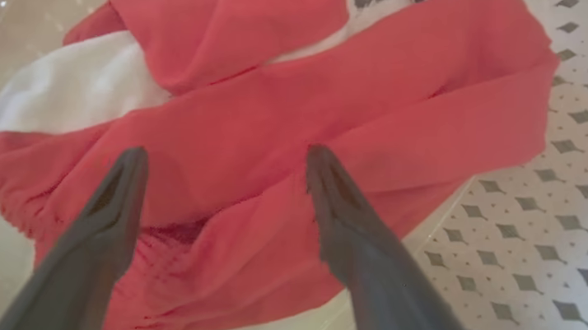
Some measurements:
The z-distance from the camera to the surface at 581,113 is 5.9in.
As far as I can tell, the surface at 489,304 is 6.1in from the camera.
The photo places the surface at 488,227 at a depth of 6.5in.
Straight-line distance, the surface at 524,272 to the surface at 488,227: 0.8in.
